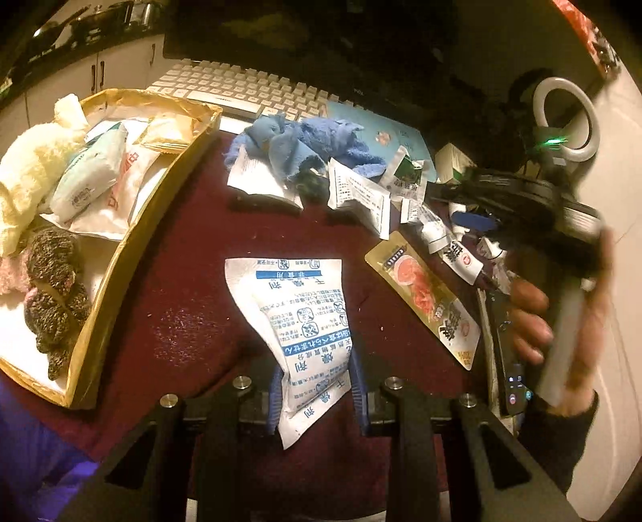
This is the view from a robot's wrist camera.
[request] So how far away from us is the point at <496, 191> in this picture? Roughly is fine. Answer in a sentence.
[reply] The depth of the point at <496, 191> is 6 inches.
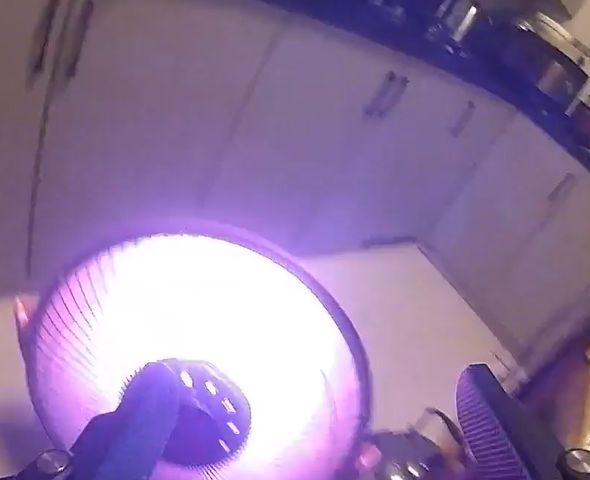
[request] So how far away from us is the point at <104, 137> in this picture? Roughly is fine. Answer in a sentence.
[reply] The depth of the point at <104, 137> is 25 inches.
